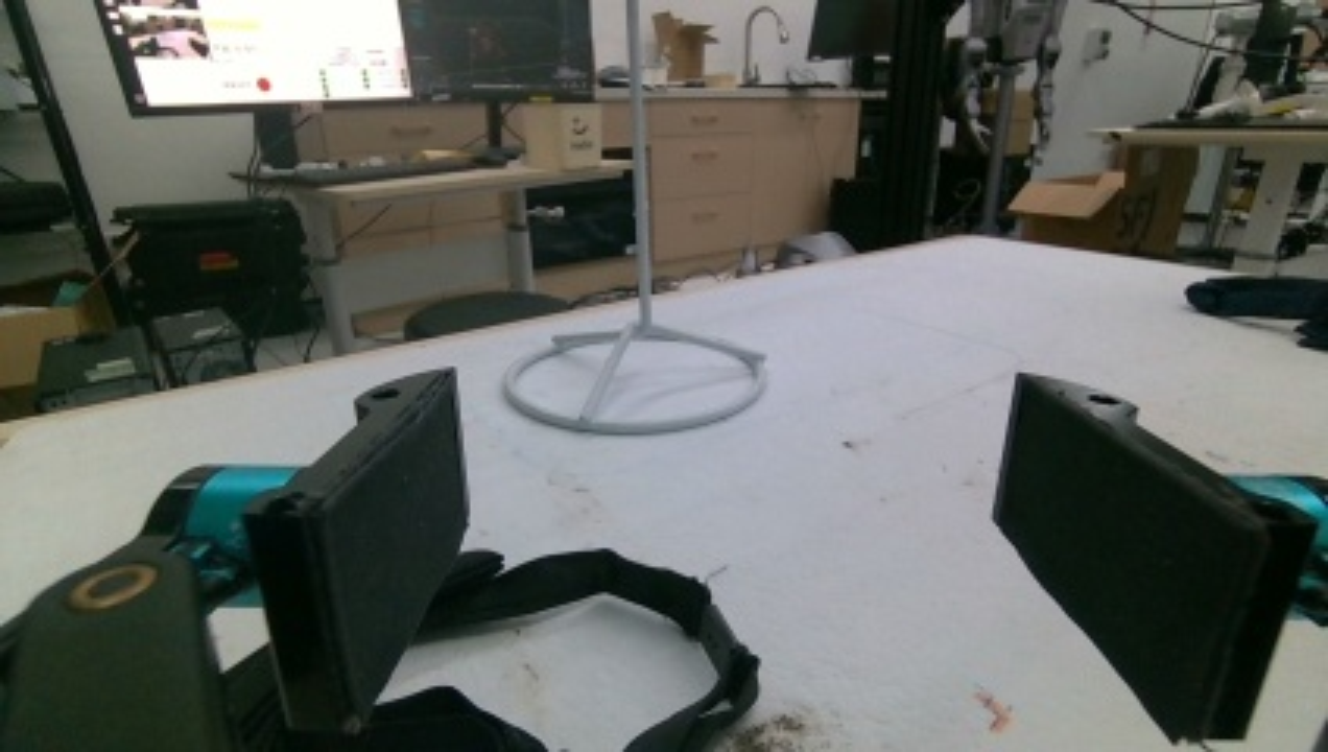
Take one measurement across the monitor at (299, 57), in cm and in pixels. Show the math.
True size ≈ 58.1 cm
Endpoints: (114, 57), (405, 57)
Apparent size = 405 - 114 = 291 px
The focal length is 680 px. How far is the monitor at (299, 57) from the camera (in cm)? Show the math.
Depth = focal length · true size / apparent size = 680 · 58.1 / 291 = 135.8 cm
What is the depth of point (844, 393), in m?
0.340
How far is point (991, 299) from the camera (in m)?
0.496
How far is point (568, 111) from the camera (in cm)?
158.5
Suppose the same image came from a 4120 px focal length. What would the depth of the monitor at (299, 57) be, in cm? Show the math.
Depth = focal length · true size / apparent size = 4120 · 58.1 / 291 = 822.6 cm
